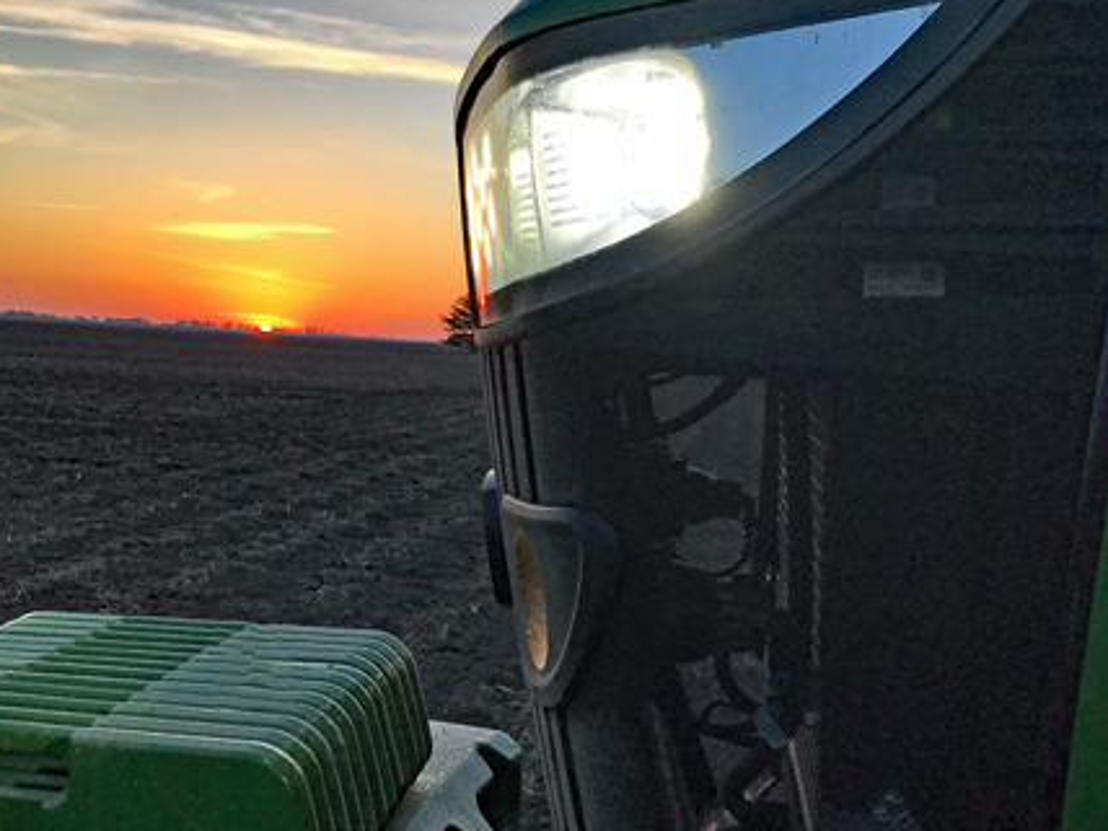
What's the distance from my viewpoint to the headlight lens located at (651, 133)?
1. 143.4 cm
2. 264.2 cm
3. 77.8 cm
1
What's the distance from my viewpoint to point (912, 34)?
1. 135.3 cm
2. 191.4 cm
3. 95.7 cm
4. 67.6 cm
1
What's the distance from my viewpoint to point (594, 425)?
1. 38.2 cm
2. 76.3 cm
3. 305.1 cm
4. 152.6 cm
4
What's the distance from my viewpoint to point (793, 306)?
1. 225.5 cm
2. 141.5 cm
2
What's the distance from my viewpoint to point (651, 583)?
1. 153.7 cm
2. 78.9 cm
1
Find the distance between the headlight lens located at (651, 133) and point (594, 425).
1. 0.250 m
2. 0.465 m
1
